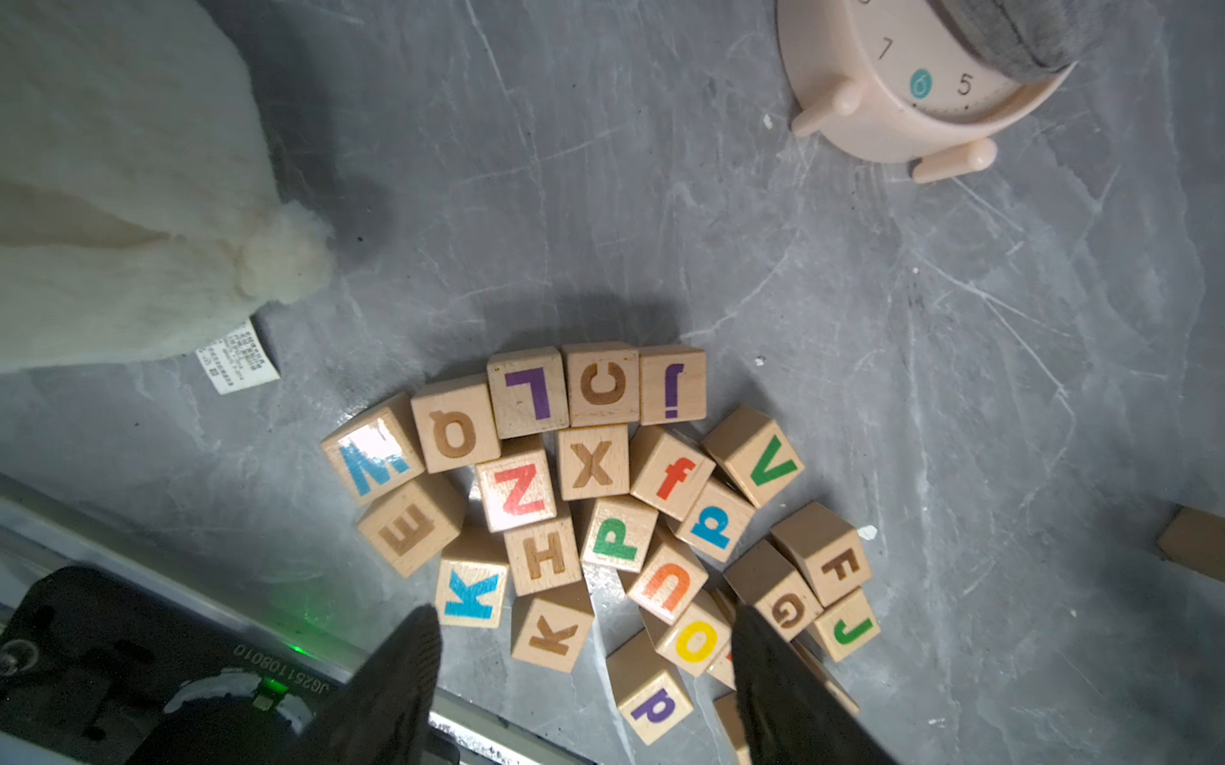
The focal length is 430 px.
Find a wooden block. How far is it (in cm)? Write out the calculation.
Pixel: (746, 444)
Opposite edges: (729, 475), (781, 430)
Span in pixels = √((781 − 729)² + (475 − 430)²) = 69 px
Physical span ≈ 3.0 cm
Distance = focal length × physical span / span in pixels = 430 × 3.0 / 69 = 18.7 cm
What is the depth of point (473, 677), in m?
0.220
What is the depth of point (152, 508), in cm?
18.2
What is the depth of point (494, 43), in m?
0.173
